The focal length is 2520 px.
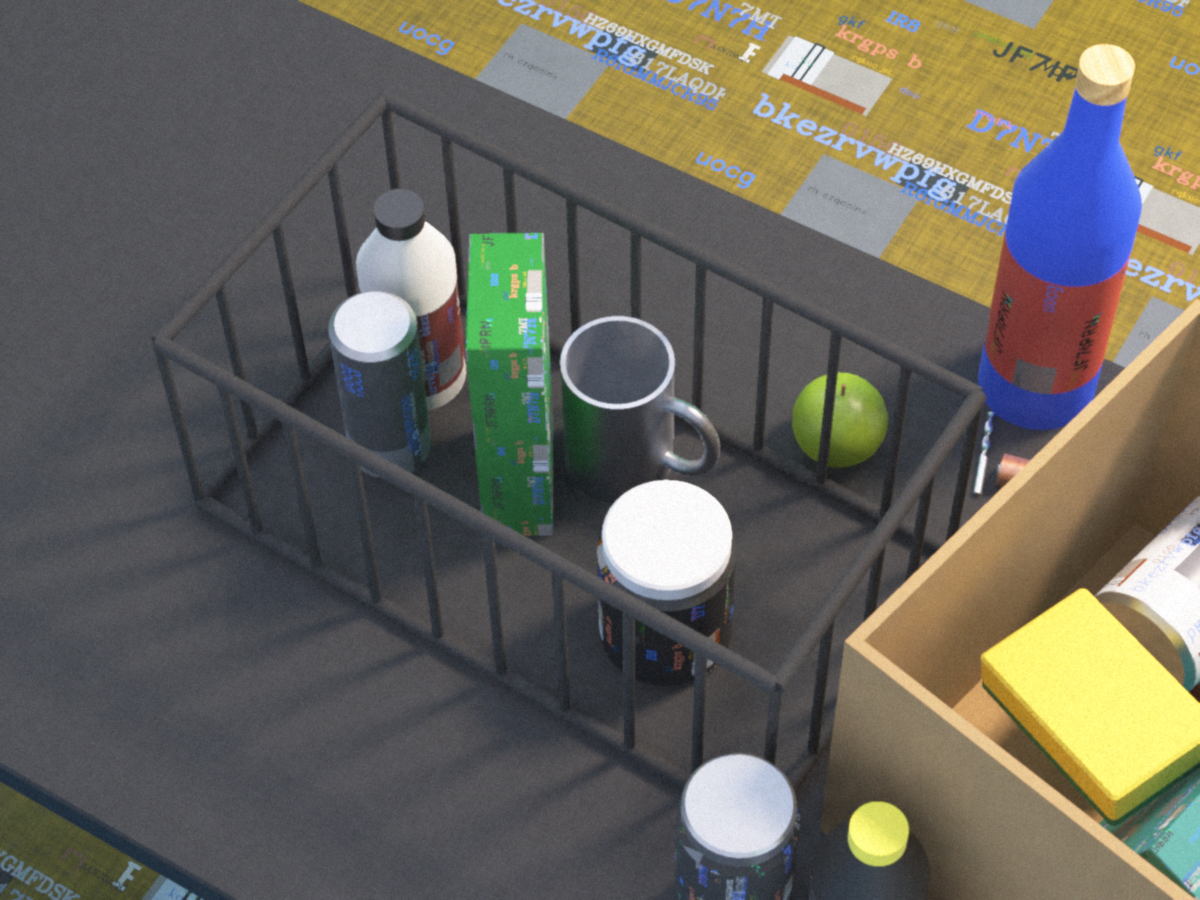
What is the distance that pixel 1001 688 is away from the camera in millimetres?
1359

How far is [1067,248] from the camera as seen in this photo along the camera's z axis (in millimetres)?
1469

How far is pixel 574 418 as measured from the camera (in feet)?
5.046

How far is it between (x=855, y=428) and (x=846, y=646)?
0.995 feet

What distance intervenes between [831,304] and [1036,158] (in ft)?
0.782

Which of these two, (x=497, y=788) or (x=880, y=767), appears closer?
(x=880, y=767)

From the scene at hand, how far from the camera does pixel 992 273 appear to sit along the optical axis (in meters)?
2.554

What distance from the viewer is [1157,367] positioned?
1399mm

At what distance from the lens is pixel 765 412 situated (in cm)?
156.9

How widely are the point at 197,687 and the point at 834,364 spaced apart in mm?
430

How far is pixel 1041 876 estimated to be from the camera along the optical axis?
1.292 m

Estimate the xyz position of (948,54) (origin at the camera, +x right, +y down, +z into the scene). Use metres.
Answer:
(0.376, -0.427, 2.722)

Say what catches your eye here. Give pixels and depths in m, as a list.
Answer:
- sponge (1096, 705): 1.334 m

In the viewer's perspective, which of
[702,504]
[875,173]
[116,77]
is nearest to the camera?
[702,504]

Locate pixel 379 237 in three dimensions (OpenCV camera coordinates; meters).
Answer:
(-0.133, -0.129, 1.527)

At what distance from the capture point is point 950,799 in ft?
4.305

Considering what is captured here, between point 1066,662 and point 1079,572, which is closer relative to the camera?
point 1066,662

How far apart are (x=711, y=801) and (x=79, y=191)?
694mm
